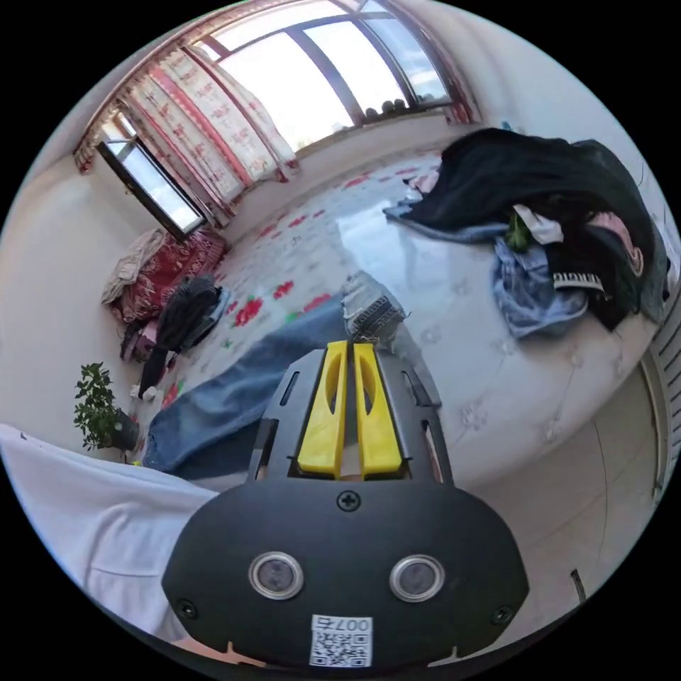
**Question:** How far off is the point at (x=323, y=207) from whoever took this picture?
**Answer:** The point at (x=323, y=207) has a depth from the camera of 1.066 m.

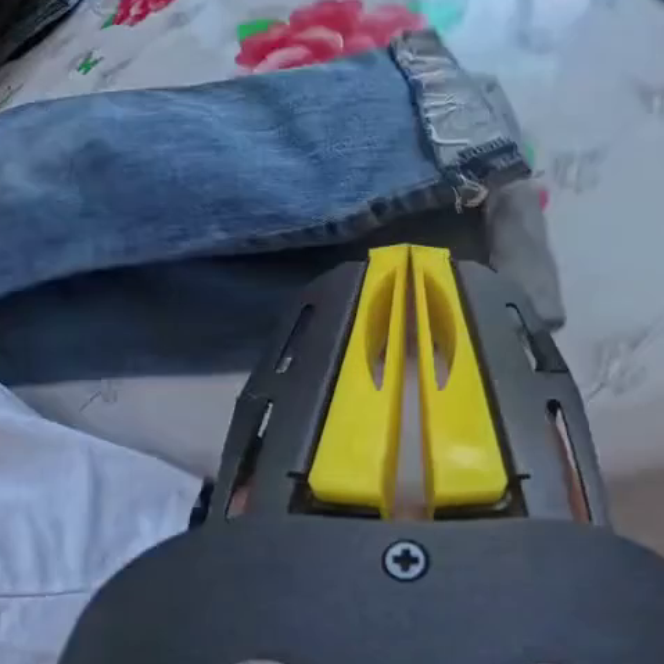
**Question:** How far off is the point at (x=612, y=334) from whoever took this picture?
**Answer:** The point at (x=612, y=334) has a depth from the camera of 0.214 m.

